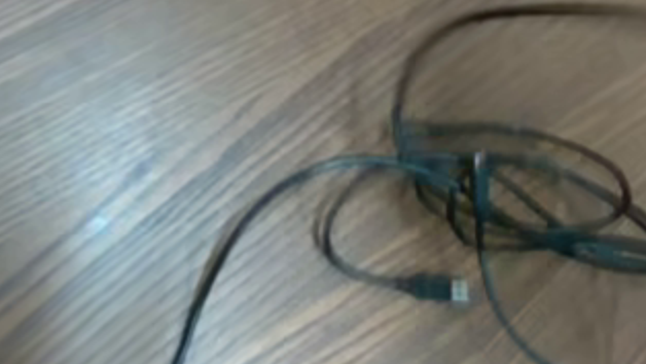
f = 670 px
Range to the point at x=200, y=276? In centimeters, please. The point at x=200, y=276 lies at roughly 37.3 centimetres from the camera.
Depth reading at the point at x=138, y=307? In centimeters, please. The point at x=138, y=307 lies at roughly 35.8 centimetres from the camera.
The point at x=369, y=163 vs the point at x=108, y=167, which is nearer the lens? The point at x=369, y=163 and the point at x=108, y=167 differ in depth, and the closer of them is the point at x=108, y=167.
Please report the distance between the lens and the point at x=404, y=83. In centimeters, please. The distance between the lens and the point at x=404, y=83 is 43.7 centimetres.
The point at x=437, y=299 and the point at x=54, y=348: which of them is farther from the lens? Of the point at x=437, y=299 and the point at x=54, y=348, the one with the larger depth is the point at x=437, y=299.
